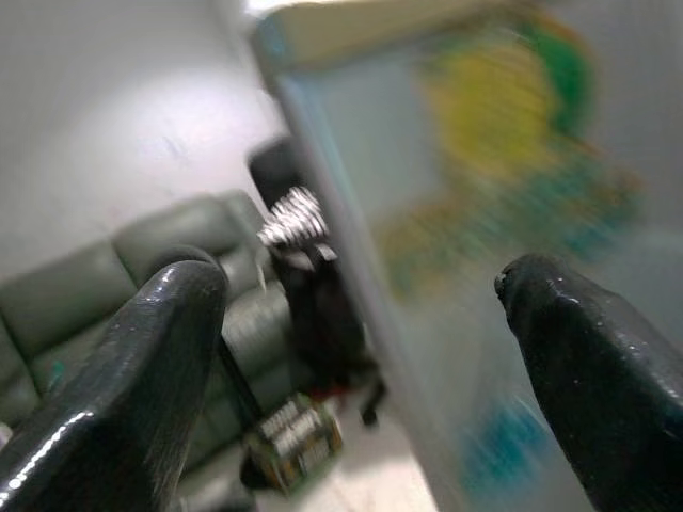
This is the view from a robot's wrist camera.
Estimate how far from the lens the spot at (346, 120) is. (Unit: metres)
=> 0.255 metres
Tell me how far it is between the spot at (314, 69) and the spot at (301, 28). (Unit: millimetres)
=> 22 millimetres
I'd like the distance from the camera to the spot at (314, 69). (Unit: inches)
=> 9.5 inches
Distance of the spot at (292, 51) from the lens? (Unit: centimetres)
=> 23.2 centimetres
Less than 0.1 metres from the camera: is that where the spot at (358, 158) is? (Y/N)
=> N
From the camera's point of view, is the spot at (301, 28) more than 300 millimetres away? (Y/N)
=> N
